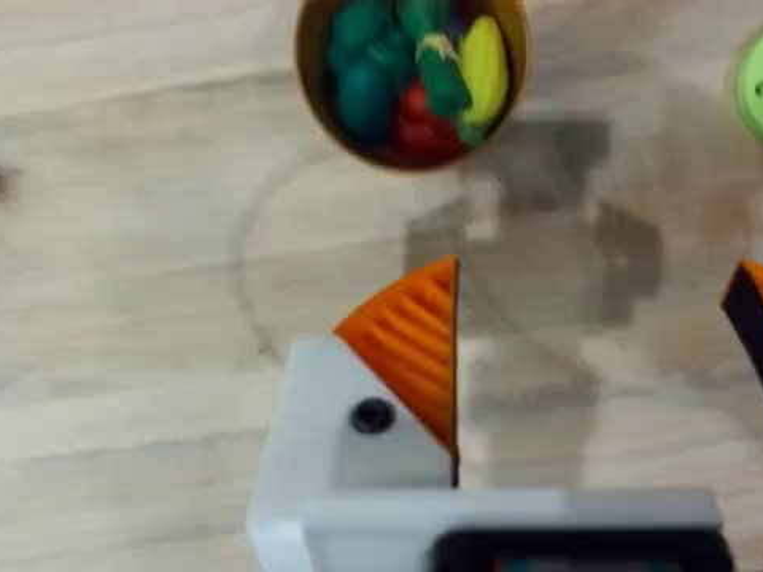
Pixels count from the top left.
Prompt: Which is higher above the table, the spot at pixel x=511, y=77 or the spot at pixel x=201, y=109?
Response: The spot at pixel x=511, y=77.

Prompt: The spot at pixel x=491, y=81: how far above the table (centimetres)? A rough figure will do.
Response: Around 9 cm.

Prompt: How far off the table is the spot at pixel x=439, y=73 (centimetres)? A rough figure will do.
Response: Around 10 cm.

